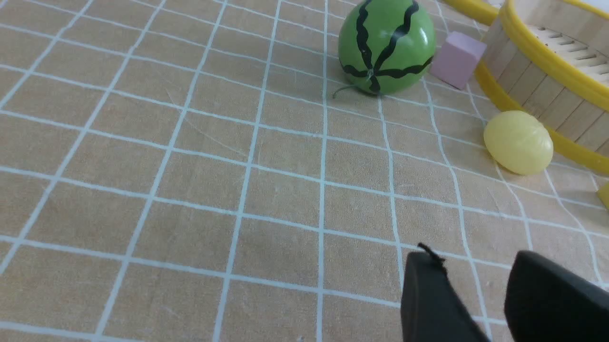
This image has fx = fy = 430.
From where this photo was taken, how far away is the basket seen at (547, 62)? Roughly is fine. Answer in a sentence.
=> The basket seen at (547, 62) appears at a camera distance of 36 centimetres.
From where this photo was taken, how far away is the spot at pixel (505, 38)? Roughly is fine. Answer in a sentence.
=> The spot at pixel (505, 38) appears at a camera distance of 40 centimetres.
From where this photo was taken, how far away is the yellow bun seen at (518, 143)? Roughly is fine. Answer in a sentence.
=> The yellow bun seen at (518, 143) appears at a camera distance of 33 centimetres.
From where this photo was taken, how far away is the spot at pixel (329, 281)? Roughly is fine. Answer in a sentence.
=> The spot at pixel (329, 281) appears at a camera distance of 23 centimetres.
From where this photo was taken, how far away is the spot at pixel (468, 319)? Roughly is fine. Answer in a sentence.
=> The spot at pixel (468, 319) appears at a camera distance of 9 centimetres.
